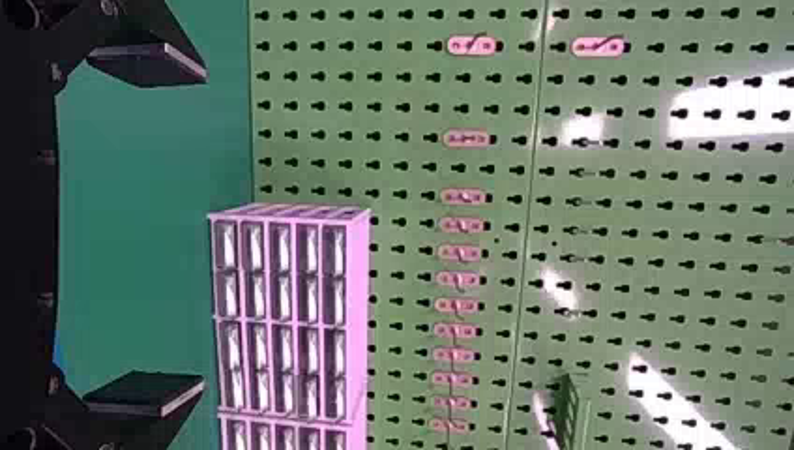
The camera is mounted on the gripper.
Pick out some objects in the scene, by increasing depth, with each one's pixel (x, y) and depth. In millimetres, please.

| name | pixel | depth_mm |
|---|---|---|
| pink drawer organizer | [291, 282] | 600 |
| pink pegboard hook | [605, 45] | 634 |
| pink pegboard hook | [472, 44] | 653 |
| green pegboard | [617, 175] | 667 |
| pink pegboard hook | [454, 137] | 689 |
| pink pegboard hook | [467, 197] | 701 |
| pink pegboard hook | [465, 225] | 710 |
| pink pegboard hook | [450, 252] | 720 |
| pink pegboard hook | [459, 280] | 727 |
| pink pegboard hook | [454, 306] | 738 |
| pink pegboard hook | [459, 330] | 745 |
| pink pegboard hook | [459, 355] | 754 |
| pink pegboard hook | [441, 377] | 765 |
| pink pegboard hook | [455, 402] | 773 |
| pink pegboard hook | [439, 424] | 784 |

